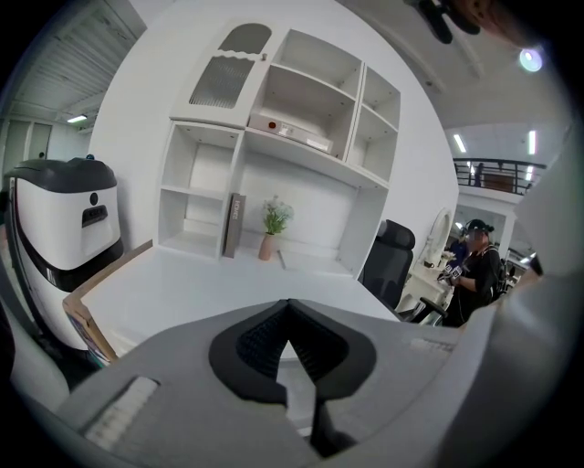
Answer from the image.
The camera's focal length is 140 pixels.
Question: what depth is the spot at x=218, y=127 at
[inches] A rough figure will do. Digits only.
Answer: 15

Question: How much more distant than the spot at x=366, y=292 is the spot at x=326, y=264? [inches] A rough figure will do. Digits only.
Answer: 7

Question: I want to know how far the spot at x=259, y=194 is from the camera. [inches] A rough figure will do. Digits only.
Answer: 28

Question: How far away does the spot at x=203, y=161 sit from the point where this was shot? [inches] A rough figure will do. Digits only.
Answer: 24

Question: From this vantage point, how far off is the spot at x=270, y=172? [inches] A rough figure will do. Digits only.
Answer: 27

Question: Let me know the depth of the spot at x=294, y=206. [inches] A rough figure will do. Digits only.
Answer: 30

